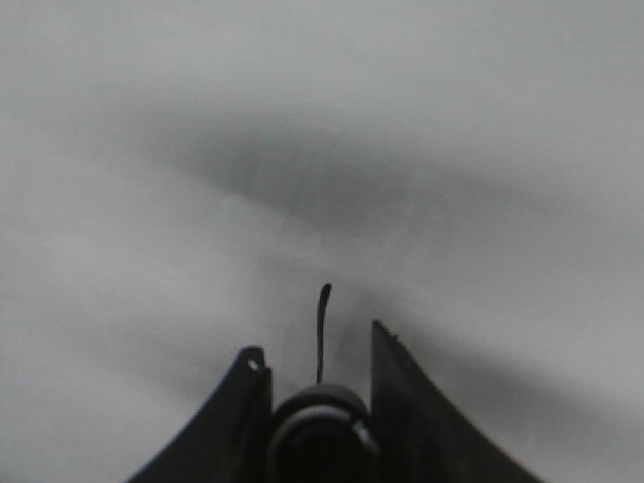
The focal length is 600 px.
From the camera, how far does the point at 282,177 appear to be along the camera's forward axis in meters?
0.166

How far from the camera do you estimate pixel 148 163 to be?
180mm

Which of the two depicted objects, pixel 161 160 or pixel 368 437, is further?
pixel 161 160

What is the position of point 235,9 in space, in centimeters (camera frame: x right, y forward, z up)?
(-2.2, 15.3, 6.0)

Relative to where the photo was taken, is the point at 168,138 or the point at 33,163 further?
the point at 33,163

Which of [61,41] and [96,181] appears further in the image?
[96,181]

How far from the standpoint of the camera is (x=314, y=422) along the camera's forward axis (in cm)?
8.9

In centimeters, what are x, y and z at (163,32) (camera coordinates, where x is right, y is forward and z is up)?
(-4.3, 16.1, 5.7)

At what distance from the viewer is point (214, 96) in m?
0.162

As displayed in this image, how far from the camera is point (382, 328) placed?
125 millimetres

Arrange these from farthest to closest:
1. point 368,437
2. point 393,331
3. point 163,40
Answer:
1. point 393,331
2. point 163,40
3. point 368,437

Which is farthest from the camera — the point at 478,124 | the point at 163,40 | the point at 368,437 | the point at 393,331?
the point at 393,331

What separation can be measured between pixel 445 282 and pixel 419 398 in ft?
0.268

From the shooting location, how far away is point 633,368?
161 mm

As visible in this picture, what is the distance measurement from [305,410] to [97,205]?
5.30 inches

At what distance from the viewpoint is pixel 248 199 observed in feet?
0.572

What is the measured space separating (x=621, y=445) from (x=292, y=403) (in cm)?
12.8

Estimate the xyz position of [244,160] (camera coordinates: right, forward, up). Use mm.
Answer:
(-22, 168, 23)

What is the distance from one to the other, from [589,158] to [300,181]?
0.072 m

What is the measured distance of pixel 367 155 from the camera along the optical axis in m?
0.154

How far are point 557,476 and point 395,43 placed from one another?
143 millimetres

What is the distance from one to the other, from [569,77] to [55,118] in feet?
0.478

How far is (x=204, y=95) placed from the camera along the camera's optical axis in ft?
0.533
